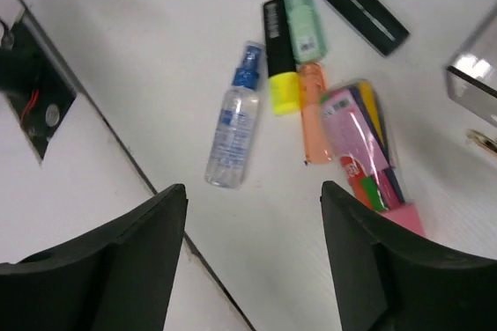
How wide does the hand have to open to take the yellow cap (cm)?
2.4 cm, roughly.
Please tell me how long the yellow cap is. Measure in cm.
Estimated 3.5 cm.
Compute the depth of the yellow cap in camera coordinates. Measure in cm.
About 29.8 cm.
